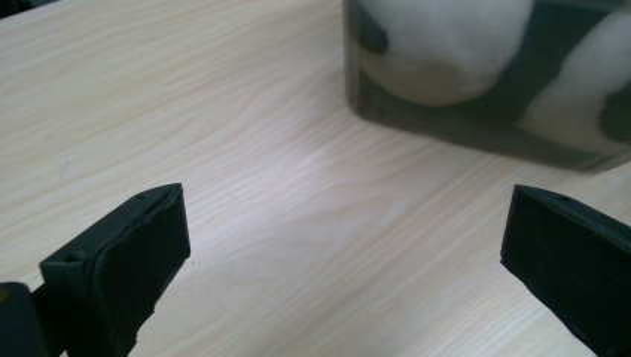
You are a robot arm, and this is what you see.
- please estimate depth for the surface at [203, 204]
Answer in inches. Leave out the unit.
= 8.7
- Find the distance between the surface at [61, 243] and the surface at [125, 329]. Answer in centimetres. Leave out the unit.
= 19.6
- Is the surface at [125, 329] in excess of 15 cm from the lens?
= No
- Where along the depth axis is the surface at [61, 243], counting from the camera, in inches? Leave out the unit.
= 8.3
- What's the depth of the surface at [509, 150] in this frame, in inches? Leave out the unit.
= 8.9
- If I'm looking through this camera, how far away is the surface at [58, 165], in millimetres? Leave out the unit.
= 238
